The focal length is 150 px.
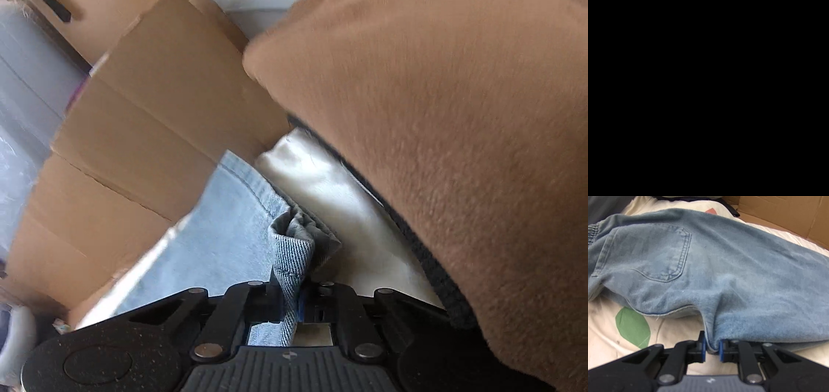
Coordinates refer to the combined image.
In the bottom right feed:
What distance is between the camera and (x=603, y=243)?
0.656 ft

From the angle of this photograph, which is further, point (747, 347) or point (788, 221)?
point (788, 221)

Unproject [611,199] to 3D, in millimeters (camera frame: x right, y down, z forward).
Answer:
(-300, -291, 308)

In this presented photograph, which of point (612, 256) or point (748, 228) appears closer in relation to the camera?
point (612, 256)

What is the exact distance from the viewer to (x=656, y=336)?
18.6 cm

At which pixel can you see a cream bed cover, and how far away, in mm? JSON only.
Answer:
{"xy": [601, 339], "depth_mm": 173}

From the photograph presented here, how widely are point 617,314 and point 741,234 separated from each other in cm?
27.5

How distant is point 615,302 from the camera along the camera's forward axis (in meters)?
0.211

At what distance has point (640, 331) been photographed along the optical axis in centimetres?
18.8

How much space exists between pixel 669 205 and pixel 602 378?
443 millimetres

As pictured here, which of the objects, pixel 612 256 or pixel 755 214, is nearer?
pixel 612 256

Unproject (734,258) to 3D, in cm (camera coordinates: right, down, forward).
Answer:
(4.5, -6.2, 24.8)

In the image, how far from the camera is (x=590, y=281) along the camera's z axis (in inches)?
7.30

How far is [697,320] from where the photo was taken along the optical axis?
0.660 feet

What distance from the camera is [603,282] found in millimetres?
184

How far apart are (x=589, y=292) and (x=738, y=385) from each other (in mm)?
244

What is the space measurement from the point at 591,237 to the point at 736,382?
1.078 feet

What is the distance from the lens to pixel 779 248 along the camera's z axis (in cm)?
28.2
